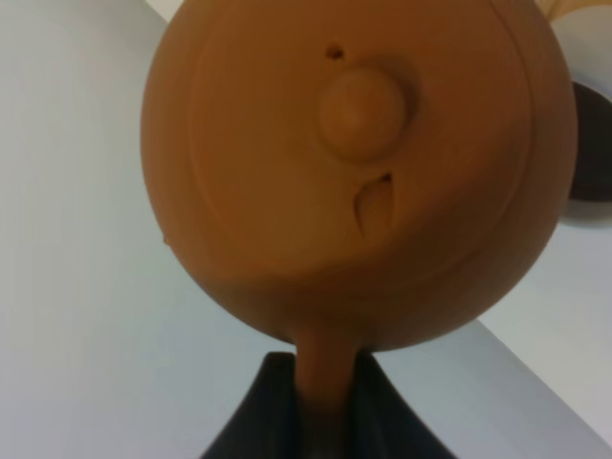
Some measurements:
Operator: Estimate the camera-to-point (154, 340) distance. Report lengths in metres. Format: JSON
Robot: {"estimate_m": 0.391}
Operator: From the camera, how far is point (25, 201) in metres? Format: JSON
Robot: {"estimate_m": 0.377}
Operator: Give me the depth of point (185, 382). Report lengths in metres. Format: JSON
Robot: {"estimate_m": 0.392}
